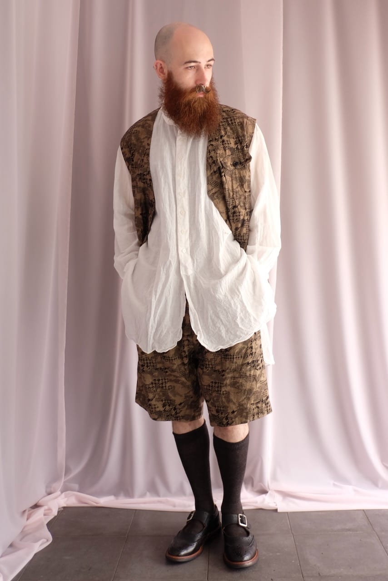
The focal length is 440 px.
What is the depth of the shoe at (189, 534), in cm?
156.3
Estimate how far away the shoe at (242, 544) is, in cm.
154.9
